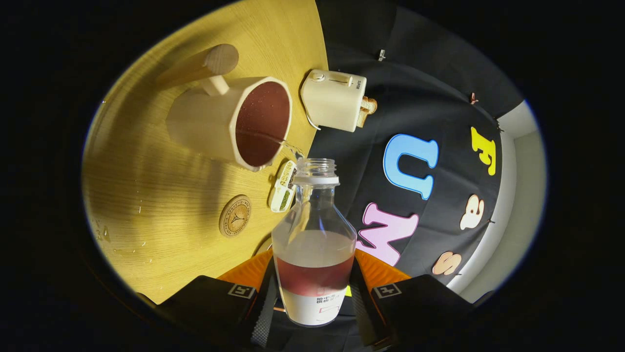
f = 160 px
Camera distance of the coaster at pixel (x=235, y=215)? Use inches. It's roughly 9.4 inches from the lens.
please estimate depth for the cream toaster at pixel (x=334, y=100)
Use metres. Estimated at 0.352 metres.
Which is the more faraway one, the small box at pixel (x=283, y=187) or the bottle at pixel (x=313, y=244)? Farther: the small box
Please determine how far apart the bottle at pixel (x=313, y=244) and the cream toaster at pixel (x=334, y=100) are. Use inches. The distance is about 15.1 inches.
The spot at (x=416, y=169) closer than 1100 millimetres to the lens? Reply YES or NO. YES
